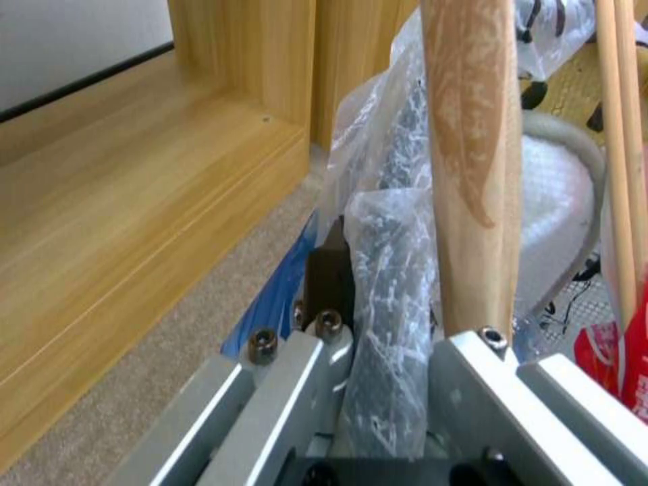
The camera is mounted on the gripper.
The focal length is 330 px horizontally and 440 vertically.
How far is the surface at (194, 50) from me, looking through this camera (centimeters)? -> The camera is separated from the surface at (194, 50) by 72.8 cm.
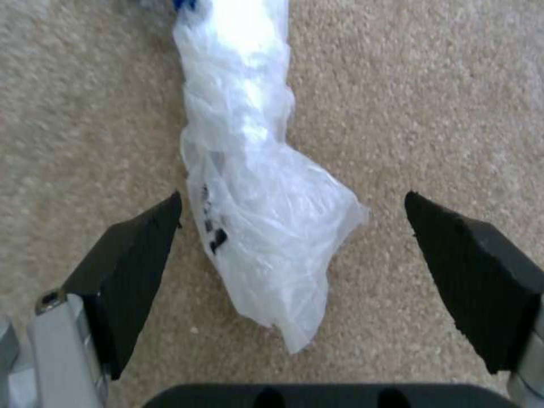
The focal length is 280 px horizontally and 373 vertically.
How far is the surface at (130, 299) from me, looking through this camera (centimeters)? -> The camera is separated from the surface at (130, 299) by 8.2 cm.
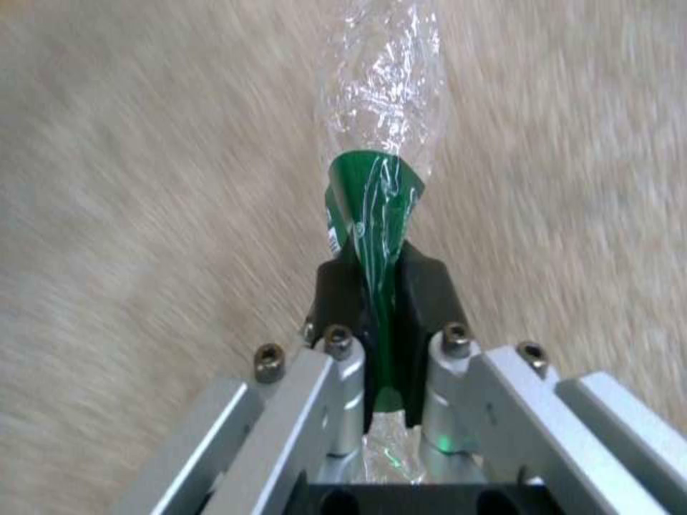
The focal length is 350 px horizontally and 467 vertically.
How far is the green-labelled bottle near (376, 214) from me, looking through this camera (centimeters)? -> The camera is separated from the green-labelled bottle near (376, 214) by 11.7 cm.
